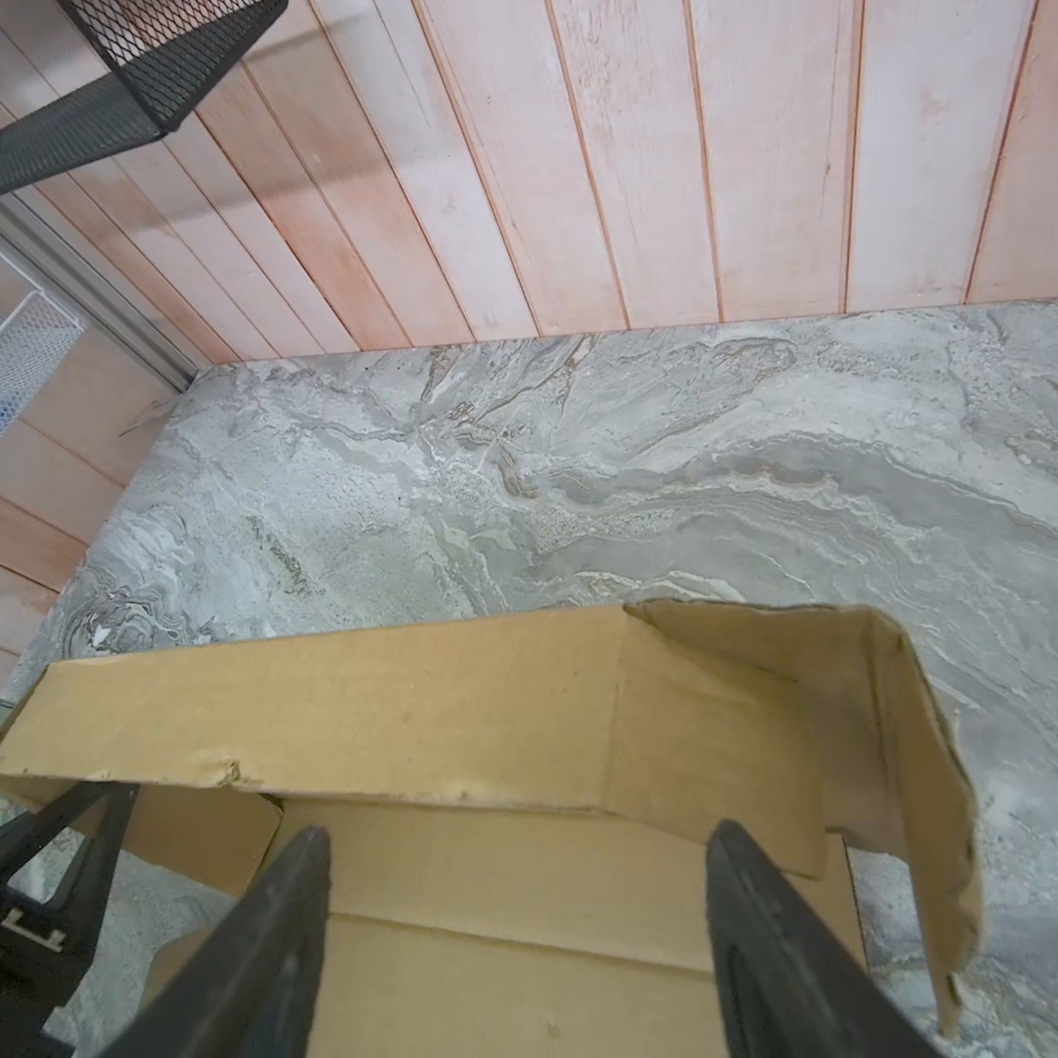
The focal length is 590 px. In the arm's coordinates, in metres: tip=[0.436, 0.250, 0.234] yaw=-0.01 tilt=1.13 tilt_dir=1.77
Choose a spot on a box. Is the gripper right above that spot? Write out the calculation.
Box: at (517, 762)
Going straight down, the gripper lands at: (705, 923)
Offset right in the picture ≈ -0.009 m
Offset up in the picture ≈ 0.021 m
Picture right, in the arm's axes = (cos(yaw), sin(yaw)) = (cos(-0.01), sin(-0.01)) = (1.000, -0.010)
Picture up, in the arm's axes = (-sin(yaw), cos(yaw)) = (0.010, 1.000)
Move = offset right × picture right + offset up × picture up = -0.009 × (1.000, -0.010) + 0.021 × (0.010, 1.000) = (-0.009, 0.021) m
New position = tip + move = (0.436, 0.250) + (-0.009, 0.021) = (0.427, 0.271) m
Distance to move = √((-0.009)² + 0.021²) = 0.023 m
Lined up (within 0.02 m)? 0.023 ≥ 0.02, so no
